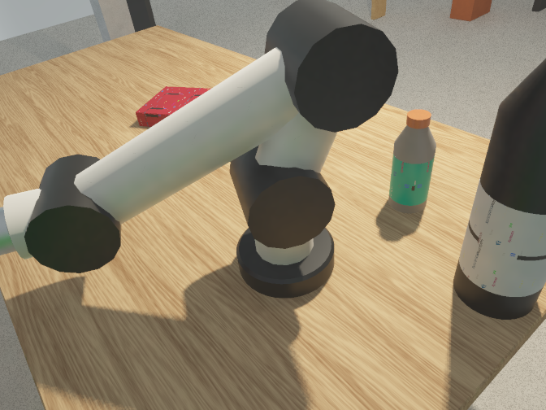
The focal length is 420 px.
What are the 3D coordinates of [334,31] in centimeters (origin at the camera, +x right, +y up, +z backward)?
(5.1, 14.4, -35.2)

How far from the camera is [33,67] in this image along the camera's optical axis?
134.6cm

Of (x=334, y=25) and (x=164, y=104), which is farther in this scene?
(x=164, y=104)

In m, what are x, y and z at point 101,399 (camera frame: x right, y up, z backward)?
(-0.186, -0.210, -0.450)

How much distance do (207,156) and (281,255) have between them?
0.537ft

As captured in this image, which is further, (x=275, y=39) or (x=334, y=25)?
(x=275, y=39)

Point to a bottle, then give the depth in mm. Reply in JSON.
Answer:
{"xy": [539, 172], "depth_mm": 366}

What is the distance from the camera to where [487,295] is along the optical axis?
1.555 feet

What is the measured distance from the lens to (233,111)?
1.347ft

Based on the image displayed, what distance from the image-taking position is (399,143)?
586mm

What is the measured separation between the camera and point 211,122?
0.416 meters

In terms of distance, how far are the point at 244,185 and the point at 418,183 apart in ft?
0.894

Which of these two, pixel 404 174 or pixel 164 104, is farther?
pixel 164 104

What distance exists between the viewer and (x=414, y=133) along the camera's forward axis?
0.568 metres

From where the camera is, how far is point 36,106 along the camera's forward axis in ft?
3.583

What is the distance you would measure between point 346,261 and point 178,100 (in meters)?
0.583

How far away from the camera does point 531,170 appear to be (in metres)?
0.369

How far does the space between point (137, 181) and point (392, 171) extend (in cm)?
36.3
